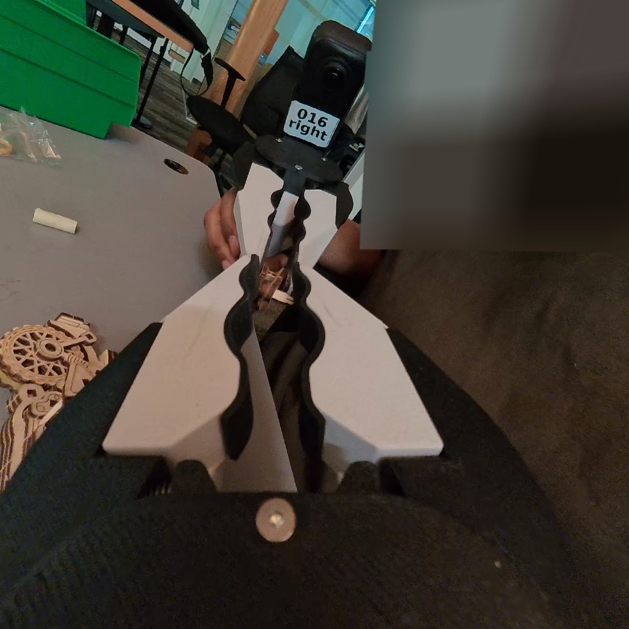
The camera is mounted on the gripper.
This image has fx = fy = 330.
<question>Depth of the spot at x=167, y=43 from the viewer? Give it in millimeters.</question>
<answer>2310 mm.</answer>
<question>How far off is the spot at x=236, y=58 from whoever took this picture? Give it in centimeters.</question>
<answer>216.4 cm.</answer>
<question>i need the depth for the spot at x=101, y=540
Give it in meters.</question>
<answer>0.047 m.</answer>
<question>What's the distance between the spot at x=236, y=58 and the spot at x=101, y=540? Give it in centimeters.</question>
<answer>284.3 cm.</answer>
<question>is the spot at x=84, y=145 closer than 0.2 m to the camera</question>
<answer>No.</answer>
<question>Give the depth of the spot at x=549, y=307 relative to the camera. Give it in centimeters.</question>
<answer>20.0 cm.</answer>
